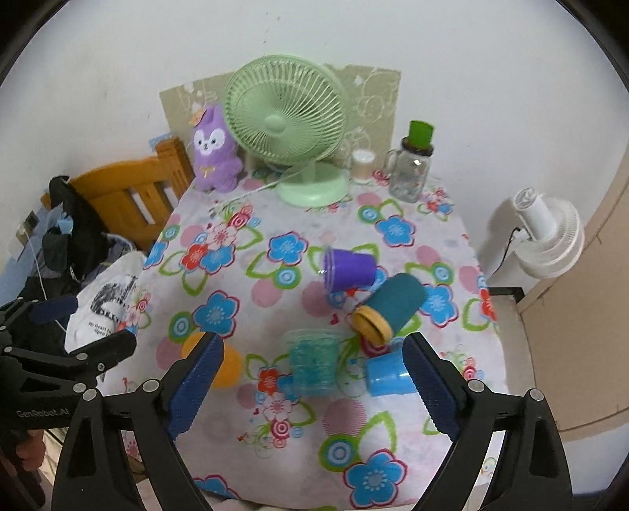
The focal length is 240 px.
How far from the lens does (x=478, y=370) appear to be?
0.298 m

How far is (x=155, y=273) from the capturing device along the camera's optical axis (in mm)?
432

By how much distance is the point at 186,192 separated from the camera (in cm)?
59.0

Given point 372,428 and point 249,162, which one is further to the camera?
point 249,162

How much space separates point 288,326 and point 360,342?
11.3 cm

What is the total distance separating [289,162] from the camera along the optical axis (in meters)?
0.419

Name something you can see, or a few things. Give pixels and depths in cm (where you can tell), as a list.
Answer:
- white fan (547, 232)
- purple cup (348, 269): 35.0 cm
- clear teal cup (313, 361)
- light blue cup (387, 375): 26.4 cm

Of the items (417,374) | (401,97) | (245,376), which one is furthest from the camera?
(401,97)

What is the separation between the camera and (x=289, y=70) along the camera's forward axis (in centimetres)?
25.9

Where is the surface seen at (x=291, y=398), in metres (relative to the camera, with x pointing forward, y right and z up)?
(0.300, -0.029, -0.179)

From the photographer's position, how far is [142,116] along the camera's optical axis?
45.7cm

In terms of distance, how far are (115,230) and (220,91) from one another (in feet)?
2.507

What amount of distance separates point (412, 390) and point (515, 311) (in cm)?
140.6

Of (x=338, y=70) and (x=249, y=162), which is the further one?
(x=249, y=162)

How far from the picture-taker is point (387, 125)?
1.664 ft

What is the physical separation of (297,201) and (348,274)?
0.817 feet

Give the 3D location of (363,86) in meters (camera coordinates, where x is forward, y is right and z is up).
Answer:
(0.432, 0.116, 0.419)

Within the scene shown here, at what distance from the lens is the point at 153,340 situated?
0.347 meters
